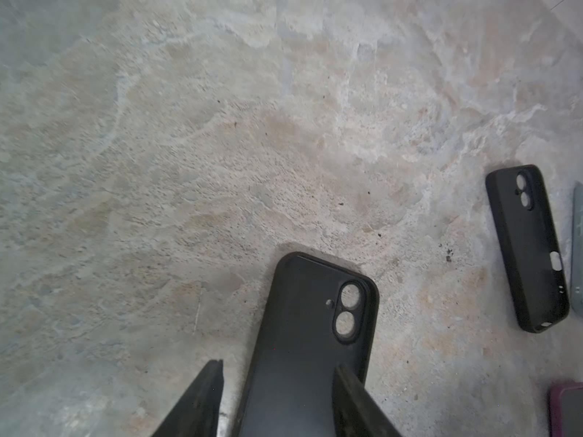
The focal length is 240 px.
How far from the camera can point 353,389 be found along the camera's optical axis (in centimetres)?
7.4

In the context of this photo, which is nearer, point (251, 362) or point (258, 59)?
point (251, 362)

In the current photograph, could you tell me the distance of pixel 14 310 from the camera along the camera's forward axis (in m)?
0.101

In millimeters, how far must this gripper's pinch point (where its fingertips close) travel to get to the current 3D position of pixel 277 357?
59

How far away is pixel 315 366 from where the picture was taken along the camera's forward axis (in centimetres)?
15.3

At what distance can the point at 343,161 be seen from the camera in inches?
7.54

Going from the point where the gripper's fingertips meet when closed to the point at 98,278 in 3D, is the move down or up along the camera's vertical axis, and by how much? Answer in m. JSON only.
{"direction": "up", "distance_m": 0.028}

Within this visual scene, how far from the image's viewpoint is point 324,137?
0.188 m

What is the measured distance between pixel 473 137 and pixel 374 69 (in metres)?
0.128

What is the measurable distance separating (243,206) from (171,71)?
0.289 feet

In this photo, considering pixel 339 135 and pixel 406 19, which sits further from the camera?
pixel 406 19

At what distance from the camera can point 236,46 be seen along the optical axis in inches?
6.73

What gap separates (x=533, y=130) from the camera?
316 millimetres

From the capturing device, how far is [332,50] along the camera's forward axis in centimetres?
20.6

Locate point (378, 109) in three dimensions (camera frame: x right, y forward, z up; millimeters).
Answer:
(72, 216, 84)

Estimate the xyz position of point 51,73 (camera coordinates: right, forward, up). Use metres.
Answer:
(-0.126, 0.124, 0.071)

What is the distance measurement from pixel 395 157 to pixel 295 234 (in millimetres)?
114

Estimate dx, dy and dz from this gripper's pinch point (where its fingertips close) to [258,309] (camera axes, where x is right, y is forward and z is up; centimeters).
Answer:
(-1.4, 5.5, 0.4)

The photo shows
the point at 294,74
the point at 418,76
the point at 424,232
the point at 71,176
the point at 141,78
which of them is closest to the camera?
the point at 71,176

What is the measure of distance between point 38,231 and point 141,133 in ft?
0.223

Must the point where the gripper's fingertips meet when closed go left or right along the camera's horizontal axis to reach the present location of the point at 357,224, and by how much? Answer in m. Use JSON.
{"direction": "right", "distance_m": 0.056}

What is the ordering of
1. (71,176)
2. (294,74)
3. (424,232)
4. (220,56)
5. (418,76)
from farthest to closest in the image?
(418,76) → (424,232) → (294,74) → (220,56) → (71,176)

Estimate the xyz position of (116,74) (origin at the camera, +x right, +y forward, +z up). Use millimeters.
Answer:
(-100, 136, 76)

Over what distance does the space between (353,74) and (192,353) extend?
0.223 m

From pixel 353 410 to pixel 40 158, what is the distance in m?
0.169

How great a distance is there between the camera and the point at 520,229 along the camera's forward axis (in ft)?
0.858
